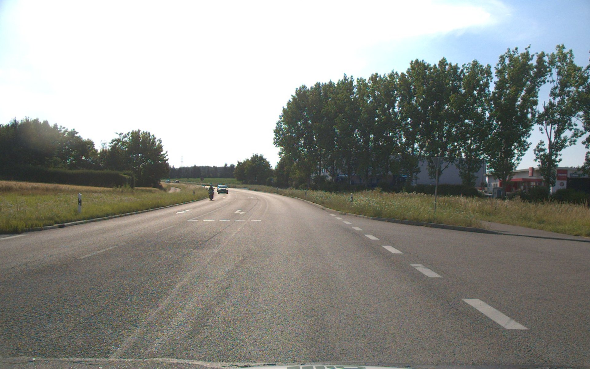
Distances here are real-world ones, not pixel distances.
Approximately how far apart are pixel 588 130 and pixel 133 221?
42.8 meters

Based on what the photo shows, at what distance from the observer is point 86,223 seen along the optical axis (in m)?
20.0

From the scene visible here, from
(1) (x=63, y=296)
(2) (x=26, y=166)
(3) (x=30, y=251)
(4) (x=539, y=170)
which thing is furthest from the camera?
(2) (x=26, y=166)

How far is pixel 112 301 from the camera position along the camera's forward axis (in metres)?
6.64

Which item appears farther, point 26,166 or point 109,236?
point 26,166

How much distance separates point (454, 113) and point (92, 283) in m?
66.9

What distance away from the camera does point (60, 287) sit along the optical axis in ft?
24.8

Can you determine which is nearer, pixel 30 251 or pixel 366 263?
pixel 366 263

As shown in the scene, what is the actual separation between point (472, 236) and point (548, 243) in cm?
228

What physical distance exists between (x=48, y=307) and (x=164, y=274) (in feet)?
8.14

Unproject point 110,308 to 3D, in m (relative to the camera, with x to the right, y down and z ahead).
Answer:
(-2.38, 1.52, 6.24)

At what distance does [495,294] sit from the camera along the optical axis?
7266 mm

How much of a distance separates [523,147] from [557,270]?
54851 mm

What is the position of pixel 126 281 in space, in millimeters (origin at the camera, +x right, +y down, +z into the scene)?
(-2801, 1539, 8032)

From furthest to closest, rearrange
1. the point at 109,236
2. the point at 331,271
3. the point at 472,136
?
the point at 472,136
the point at 109,236
the point at 331,271

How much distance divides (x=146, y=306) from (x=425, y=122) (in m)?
66.0

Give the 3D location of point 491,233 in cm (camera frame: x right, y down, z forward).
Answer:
(667, 172, 1723)

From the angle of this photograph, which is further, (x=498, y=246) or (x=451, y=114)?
(x=451, y=114)

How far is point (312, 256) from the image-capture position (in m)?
11.0

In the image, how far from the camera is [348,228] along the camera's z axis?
59.7ft

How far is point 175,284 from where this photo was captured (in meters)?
7.86

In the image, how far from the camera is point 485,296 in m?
7.12

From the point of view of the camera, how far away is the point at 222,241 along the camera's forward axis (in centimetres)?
1379
